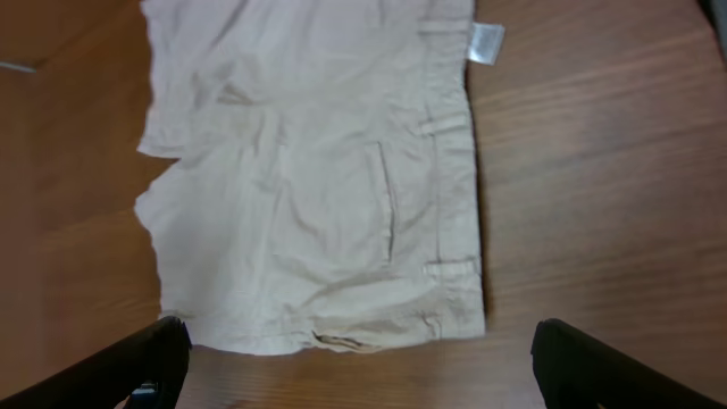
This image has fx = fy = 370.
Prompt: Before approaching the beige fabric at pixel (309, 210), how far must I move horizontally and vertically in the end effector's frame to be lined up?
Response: You'd move 6.6 centimetres to the left and 13.0 centimetres down.

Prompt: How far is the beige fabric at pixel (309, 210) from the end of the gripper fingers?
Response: Close to 37.6 centimetres.

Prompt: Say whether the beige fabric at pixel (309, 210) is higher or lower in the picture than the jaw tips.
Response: The beige fabric at pixel (309, 210) is higher in the picture.

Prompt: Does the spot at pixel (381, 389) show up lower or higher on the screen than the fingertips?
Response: In the picture, the spot at pixel (381, 389) appears lower than the fingertips.

